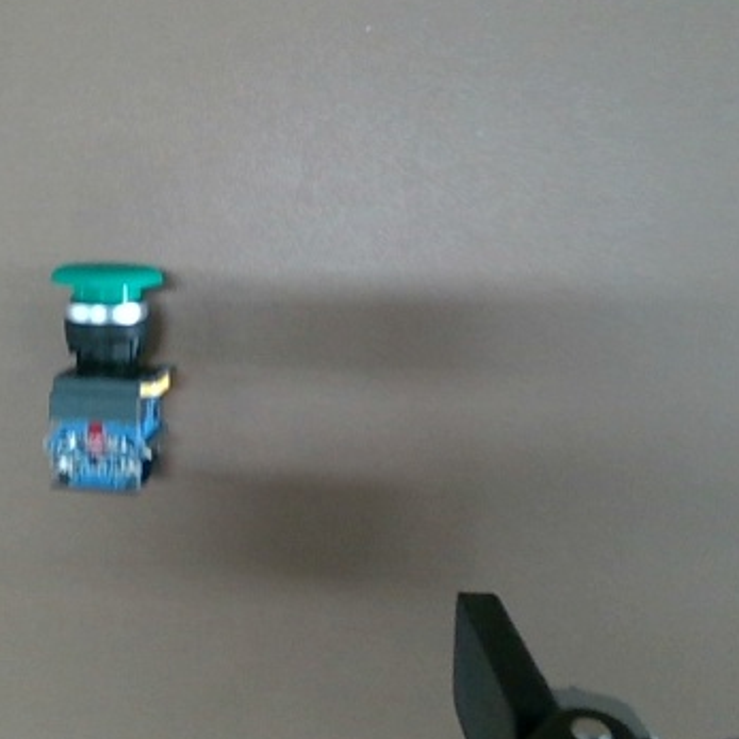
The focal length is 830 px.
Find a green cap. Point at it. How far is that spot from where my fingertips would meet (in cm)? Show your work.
Where the fingertips would meet: pixel (221, 614), depth ≈ 16.4 cm
Green cap: pixel (96, 280), depth ≈ 27.9 cm
Ahead = object depth - fingertip depth = 27.9 - 16.4 = 11.5 cm
Right of the fingertips ≈ -5.0 cm
Down from the fingertips ≈ -7.1 cm
Total distance = sqrt(ahead^2 + right^2 + down^2) = sqrt(11.5^2 + (-5.0)^2 + (-7.1)^2) = 14.4 cm
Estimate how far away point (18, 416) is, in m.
0.319
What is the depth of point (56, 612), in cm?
32.3
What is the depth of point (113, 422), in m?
0.287
